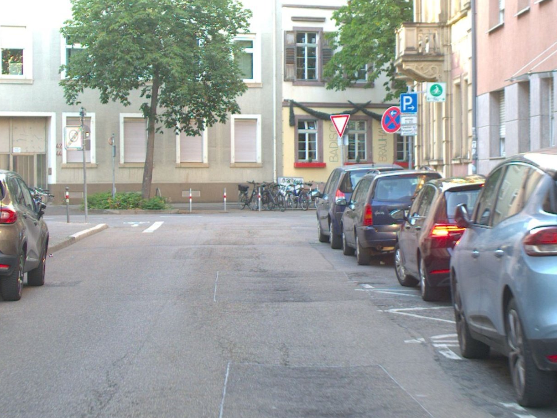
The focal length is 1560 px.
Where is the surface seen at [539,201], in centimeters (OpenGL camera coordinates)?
(171, 4, -1031)

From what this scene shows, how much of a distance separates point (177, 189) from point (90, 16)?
8.14 meters

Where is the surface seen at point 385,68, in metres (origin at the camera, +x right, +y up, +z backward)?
(4.47, 5.83, -65.31)

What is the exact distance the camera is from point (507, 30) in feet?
110

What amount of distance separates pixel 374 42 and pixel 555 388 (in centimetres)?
5266

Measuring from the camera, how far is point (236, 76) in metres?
60.0

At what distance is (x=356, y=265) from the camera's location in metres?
24.9

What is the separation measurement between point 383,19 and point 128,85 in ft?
39.2

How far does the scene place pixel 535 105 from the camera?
100 ft

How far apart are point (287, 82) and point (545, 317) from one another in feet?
194

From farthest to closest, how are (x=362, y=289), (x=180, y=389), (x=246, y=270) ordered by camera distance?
(x=246, y=270) > (x=362, y=289) > (x=180, y=389)

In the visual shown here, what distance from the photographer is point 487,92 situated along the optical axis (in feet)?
118

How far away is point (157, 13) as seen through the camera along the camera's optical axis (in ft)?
186

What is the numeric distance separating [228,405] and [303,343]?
388 cm

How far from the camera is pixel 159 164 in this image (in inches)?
2607

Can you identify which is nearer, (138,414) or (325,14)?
(138,414)

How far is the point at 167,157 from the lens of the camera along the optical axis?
6032cm

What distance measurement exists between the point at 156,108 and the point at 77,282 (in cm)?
4465

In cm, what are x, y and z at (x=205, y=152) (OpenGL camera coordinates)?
(-313, 241, -6730)

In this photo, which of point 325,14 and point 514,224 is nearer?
point 514,224

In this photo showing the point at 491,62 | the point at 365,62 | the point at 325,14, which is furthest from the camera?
the point at 325,14

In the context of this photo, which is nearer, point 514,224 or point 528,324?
point 528,324

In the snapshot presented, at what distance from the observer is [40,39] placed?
211 ft
